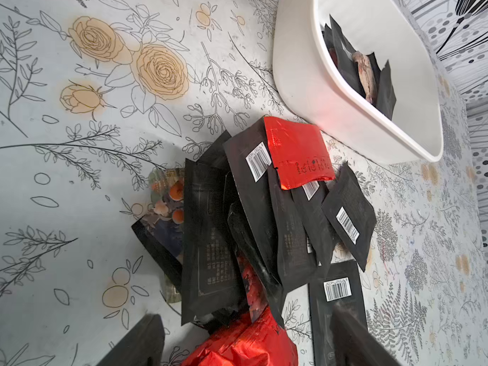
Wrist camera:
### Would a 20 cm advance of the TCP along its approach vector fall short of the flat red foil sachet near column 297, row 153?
no

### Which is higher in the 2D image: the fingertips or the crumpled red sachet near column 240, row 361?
the fingertips

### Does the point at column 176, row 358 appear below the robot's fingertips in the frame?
yes

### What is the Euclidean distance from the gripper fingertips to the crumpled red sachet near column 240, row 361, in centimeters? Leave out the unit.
6.2

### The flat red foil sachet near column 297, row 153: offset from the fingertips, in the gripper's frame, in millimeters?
right: 45 / up: 24 / forward: 120

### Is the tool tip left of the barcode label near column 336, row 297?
yes

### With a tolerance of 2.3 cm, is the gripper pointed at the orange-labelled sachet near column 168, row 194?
no

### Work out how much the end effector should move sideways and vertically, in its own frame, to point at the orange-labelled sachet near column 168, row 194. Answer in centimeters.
left: 4.1 / up: 2.4

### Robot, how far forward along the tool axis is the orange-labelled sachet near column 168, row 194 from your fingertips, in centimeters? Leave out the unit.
5.6

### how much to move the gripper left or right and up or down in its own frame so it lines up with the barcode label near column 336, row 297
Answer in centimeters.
right: 9.1 / down: 10.4

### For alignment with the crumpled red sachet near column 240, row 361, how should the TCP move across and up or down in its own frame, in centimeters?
left: 0.1 / down: 5.9

